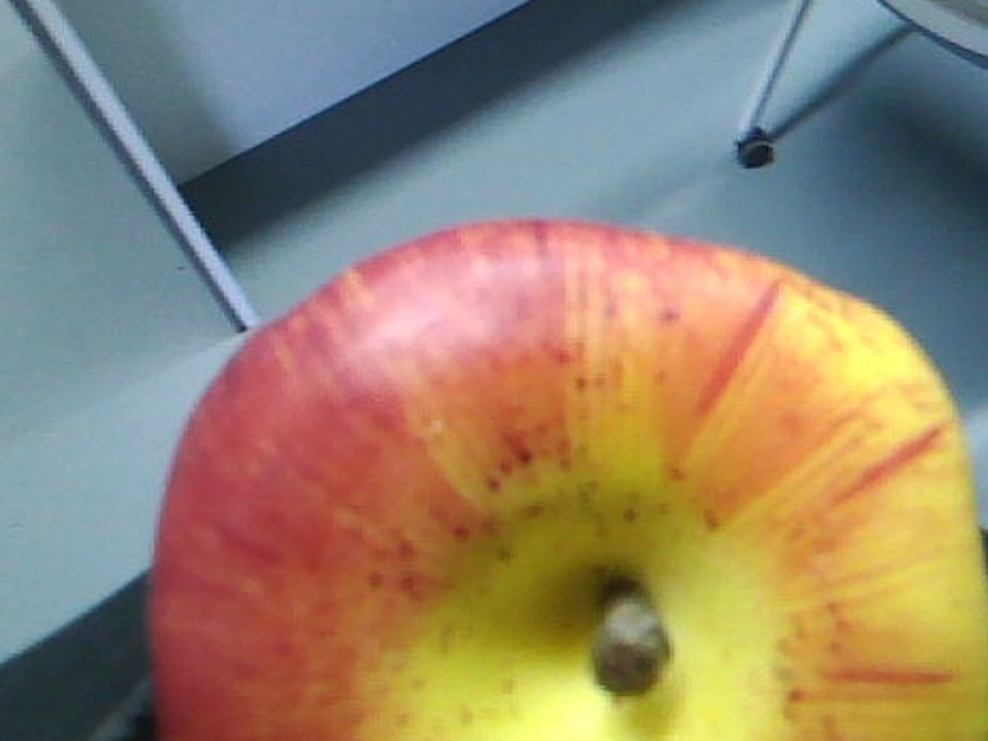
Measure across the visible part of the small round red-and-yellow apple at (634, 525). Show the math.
Physical size ≈ 6.6 cm
Endpoints: (161, 525), (976, 525)
Apparent size = 976 - 161 = 815 px
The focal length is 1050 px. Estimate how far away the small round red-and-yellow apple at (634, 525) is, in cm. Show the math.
Depth = focal length * physical size / apparent size = 1050 * 6.6 / 815 = 8.5 cm
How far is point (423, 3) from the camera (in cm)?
171.3
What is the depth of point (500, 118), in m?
1.70
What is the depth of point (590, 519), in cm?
8.6
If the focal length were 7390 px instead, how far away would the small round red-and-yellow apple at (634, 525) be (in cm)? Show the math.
Depth = focal length * physical size / apparent size = 7390 * 6.6 / 815 = 59.8 cm
